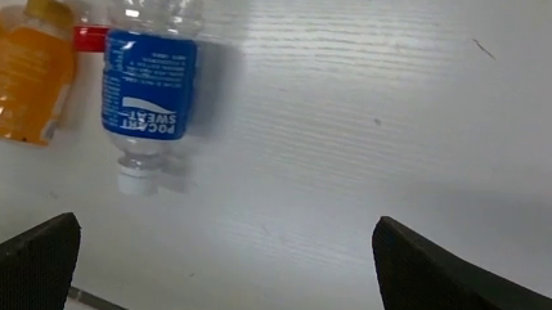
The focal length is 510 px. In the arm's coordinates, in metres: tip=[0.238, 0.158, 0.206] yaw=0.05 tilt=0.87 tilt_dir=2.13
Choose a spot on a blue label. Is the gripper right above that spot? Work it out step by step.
Blue label: at (148, 72)
Where the gripper would land: (392, 153)
Offset right in the image ~ -0.142 m
Offset up in the image ~ 0.050 m
Image right, in the arm's axes = (cos(yaw), sin(yaw)) = (cos(0.05), sin(0.05)) = (0.999, 0.050)
Image up, in the arm's axes = (-sin(yaw), cos(yaw)) = (-0.050, 0.999)
Move = offset right * image right + offset up * image up = -0.142 * (0.999, 0.050) + 0.050 * (-0.050, 0.999) = (-0.144, 0.043) m
Goal = tip + move = (0.238, 0.158) + (-0.144, 0.043) = (0.094, 0.201) m
Distance to move = sqrt((-0.144)**2 + 0.043**2) = 0.150 m
Lined up (within 0.02 m)? 0.150 >= 0.02, so no
